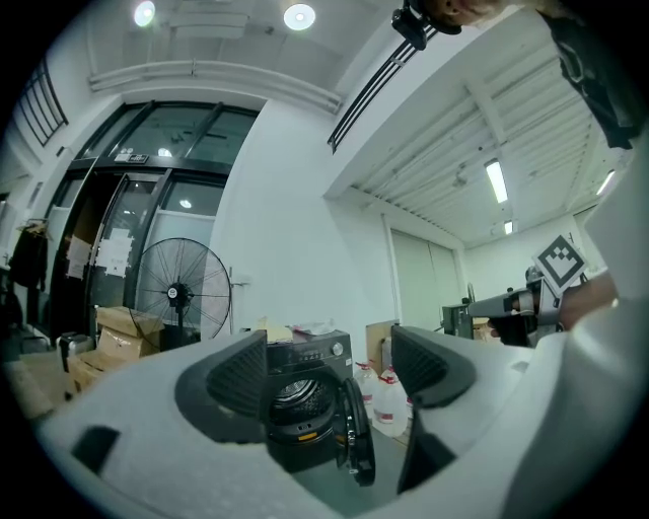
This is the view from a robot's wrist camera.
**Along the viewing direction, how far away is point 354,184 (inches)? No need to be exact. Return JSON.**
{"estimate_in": 82}

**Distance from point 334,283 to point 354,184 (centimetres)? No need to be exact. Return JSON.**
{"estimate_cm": 143}

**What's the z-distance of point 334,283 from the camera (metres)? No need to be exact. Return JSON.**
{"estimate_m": 1.70}

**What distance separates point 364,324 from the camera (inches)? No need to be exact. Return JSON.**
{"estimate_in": 69}

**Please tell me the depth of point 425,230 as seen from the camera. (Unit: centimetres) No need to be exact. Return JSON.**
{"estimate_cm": 298}

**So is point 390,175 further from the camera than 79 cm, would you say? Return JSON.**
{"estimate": true}

